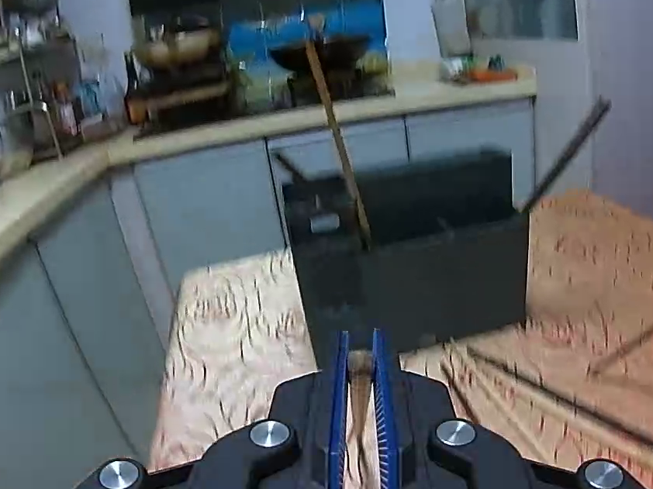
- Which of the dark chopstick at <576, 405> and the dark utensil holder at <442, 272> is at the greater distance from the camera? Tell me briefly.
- Looks like the dark utensil holder.
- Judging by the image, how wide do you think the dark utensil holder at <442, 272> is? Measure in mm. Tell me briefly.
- I'd put it at 205 millimetres.
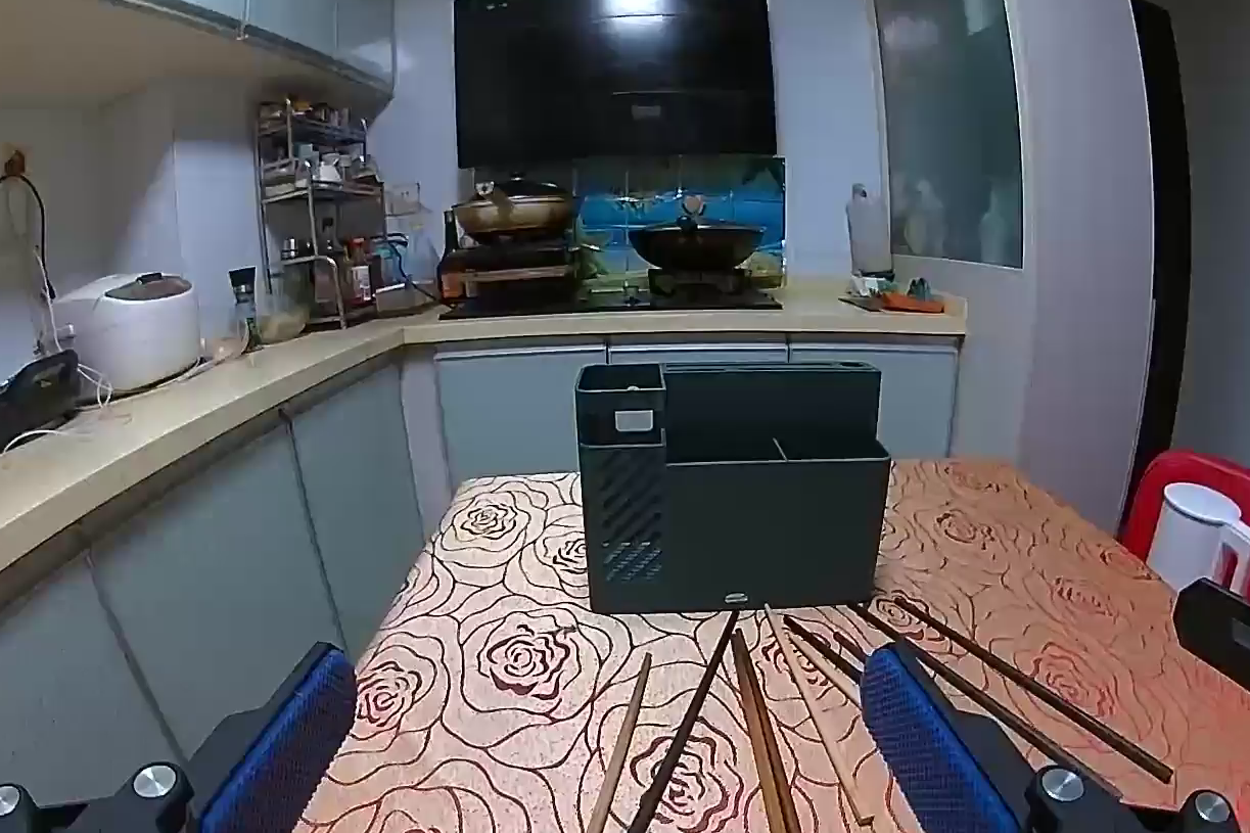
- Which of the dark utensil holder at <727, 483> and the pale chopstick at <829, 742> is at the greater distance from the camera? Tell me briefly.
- Looks like the dark utensil holder.
